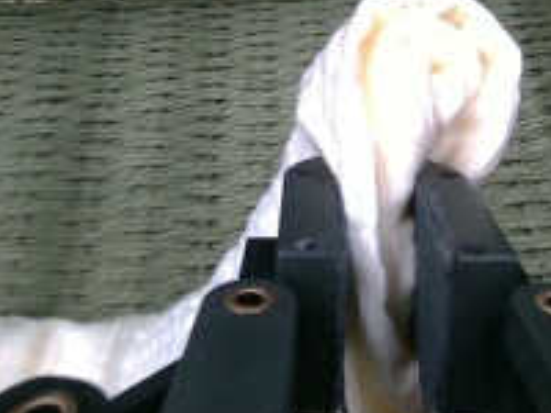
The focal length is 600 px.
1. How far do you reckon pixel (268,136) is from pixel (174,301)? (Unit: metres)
0.082 m
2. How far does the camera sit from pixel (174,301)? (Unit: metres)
0.233 m
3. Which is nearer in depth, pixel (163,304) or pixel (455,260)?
pixel (455,260)
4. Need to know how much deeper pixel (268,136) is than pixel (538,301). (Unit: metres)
0.199 m
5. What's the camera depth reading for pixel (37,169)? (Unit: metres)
0.265 m
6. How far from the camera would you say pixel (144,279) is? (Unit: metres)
0.239 m
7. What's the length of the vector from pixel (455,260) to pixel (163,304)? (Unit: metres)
0.177 m
